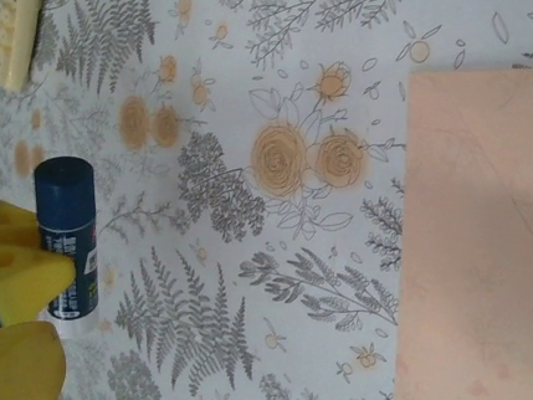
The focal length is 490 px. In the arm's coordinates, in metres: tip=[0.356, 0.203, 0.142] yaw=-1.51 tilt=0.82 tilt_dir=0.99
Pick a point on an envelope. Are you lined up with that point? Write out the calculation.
Envelope: at (475, 232)
Going straight down, the gripper lands at: (512, 248)
Offset right in the image ≈ -0.015 m
Offset up in the image ≈ 0.006 m
Image right, in the arm's axes = (cos(yaw), sin(yaw)) = (cos(-1.51), sin(-1.51)) = (0.061, -0.998)
Image up, in the arm's axes = (-sin(yaw), cos(yaw)) = (0.998, 0.061)
Move = offset right · image right + offset up · image up = -0.015 · (0.061, -0.998) + 0.006 · (0.998, 0.061) = (0.005, 0.015) m
New position = tip + move = (0.356, 0.203) + (0.005, 0.015) = (0.361, 0.218) m
Length of the move = √(0.005² + 0.015²) = 0.016 m
Lined up (within 0.02 m)? 0.016 < 0.02, so yes
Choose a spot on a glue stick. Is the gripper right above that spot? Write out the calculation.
Glue stick: at (68, 232)
Going straight down, the gripper lands at: (512, 248)
Offset right in the image ≈ -0.161 m
Offset up in the image ≈ 0.006 m
Image right, in the arm's axes = (cos(yaw), sin(yaw)) = (cos(-1.51), sin(-1.51)) = (0.061, -0.998)
Image up, in the arm's axes = (-sin(yaw), cos(yaw)) = (0.998, 0.061)
Move = offset right · image right + offset up · image up = -0.161 · (0.061, -0.998) + 0.006 · (0.998, 0.061) = (-0.004, 0.161) m
New position = tip + move = (0.356, 0.203) + (-0.004, 0.161) = (0.352, 0.364) m
Length of the move = √((-0.004)² + 0.161²) = 0.161 m
Lined up (within 0.02 m)? 0.161 ≥ 0.02, so no
